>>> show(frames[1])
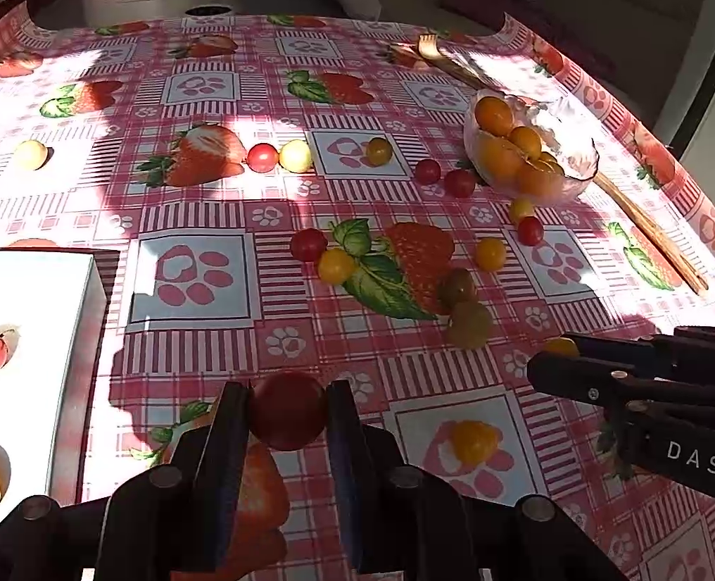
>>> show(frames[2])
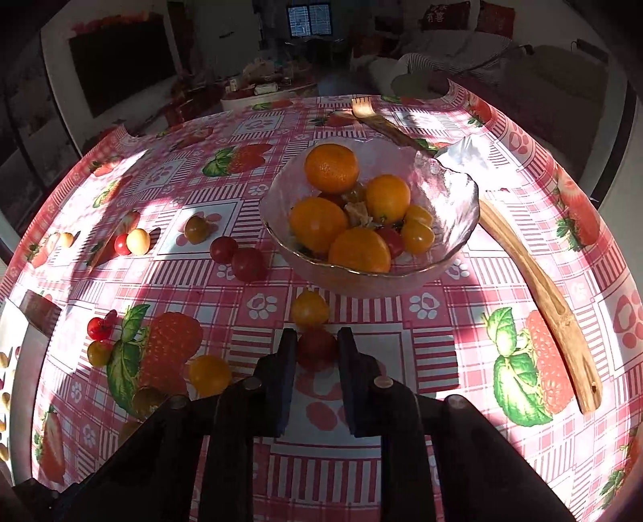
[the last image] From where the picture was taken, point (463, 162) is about 17.1 cm away.
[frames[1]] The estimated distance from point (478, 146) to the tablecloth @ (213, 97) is 23.5 cm.
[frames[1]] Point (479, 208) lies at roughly 31.6 cm from the camera.
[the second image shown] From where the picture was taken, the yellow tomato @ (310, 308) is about 12.2 cm away.
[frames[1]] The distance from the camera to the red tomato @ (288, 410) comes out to 10.9 cm.
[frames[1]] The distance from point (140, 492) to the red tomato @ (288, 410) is 5.1 cm.
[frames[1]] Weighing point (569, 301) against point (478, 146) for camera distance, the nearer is point (569, 301).
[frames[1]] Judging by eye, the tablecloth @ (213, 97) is 35.1 cm from the camera.
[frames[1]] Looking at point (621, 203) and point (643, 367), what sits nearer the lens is point (643, 367).
